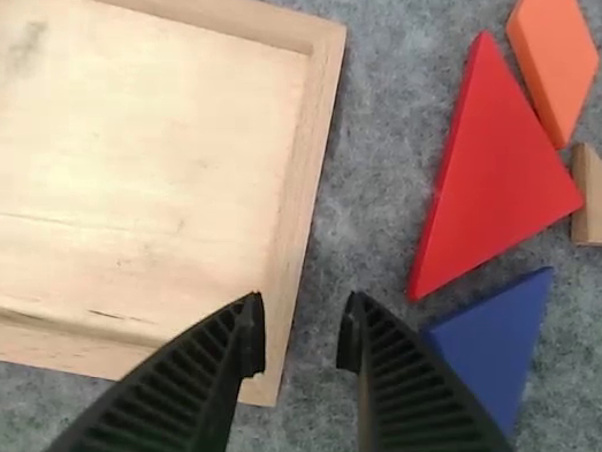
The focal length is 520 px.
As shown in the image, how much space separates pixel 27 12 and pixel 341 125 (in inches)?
4.18

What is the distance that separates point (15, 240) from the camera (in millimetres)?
155

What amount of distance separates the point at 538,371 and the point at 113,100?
0.164 m

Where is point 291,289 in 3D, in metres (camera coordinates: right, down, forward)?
(-0.003, 0.020, 0.162)

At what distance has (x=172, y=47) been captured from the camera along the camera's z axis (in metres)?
0.170

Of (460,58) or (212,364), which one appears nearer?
(212,364)

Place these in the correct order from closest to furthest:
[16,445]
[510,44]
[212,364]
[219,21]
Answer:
[212,364], [16,445], [219,21], [510,44]

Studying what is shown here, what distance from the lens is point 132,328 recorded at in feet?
0.512

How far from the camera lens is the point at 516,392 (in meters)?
0.163

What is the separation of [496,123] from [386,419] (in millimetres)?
120

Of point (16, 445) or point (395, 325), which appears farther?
point (16, 445)

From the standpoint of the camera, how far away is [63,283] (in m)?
0.155

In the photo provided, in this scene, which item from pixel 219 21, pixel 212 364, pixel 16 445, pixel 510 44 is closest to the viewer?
pixel 212 364

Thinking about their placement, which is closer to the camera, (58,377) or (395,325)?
(395,325)

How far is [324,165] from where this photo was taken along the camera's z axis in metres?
0.173

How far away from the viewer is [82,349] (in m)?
0.147

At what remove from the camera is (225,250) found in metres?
0.164

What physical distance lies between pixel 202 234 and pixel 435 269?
7.5 centimetres

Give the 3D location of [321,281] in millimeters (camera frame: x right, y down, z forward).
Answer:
(7, 18, 167)

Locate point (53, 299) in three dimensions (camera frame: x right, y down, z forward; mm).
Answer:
(-73, 22, 154)

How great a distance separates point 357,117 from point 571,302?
0.097 m

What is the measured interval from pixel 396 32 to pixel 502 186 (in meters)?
0.065

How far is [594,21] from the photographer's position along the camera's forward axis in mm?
197
